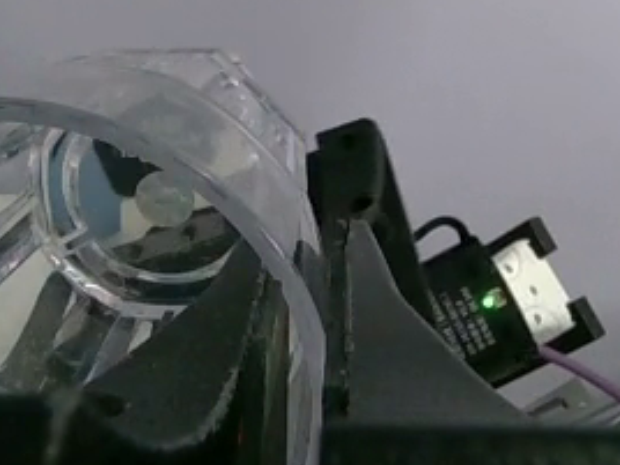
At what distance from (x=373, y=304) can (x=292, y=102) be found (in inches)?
26.67

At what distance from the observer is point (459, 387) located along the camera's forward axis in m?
0.08

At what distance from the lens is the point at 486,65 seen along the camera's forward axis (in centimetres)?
75.1

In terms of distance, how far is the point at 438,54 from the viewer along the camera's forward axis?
75.0 cm

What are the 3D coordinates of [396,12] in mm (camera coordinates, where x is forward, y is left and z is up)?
(740, -73, 184)

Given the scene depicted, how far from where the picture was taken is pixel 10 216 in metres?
0.17

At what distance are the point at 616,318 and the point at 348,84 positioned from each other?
1.056ft

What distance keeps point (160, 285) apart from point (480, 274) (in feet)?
0.63

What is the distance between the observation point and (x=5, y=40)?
0.78m

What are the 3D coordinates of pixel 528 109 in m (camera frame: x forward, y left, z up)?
(0.760, -0.187, 0.105)

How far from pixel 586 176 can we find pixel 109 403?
0.75 metres

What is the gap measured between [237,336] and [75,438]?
5.5 cm

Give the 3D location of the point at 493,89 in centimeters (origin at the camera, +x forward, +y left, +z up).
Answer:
(75.7, -15.7, 12.2)

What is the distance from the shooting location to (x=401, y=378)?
0.276ft

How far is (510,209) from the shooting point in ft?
2.60

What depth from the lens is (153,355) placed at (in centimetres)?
9.1

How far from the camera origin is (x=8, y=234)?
17.1cm
